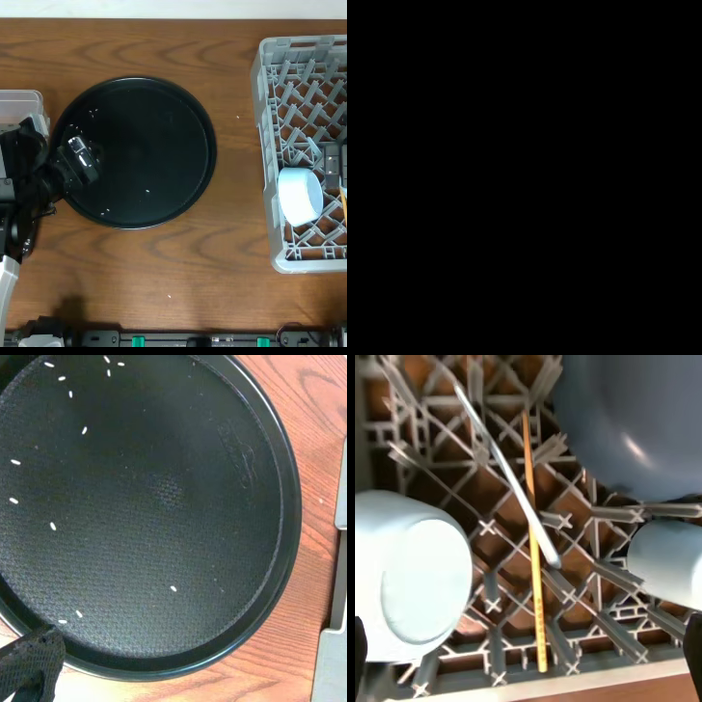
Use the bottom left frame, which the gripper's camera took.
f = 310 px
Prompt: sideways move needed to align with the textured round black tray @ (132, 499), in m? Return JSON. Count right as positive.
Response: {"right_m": -0.077}

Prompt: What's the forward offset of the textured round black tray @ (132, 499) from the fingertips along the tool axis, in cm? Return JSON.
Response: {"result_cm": 21.5}

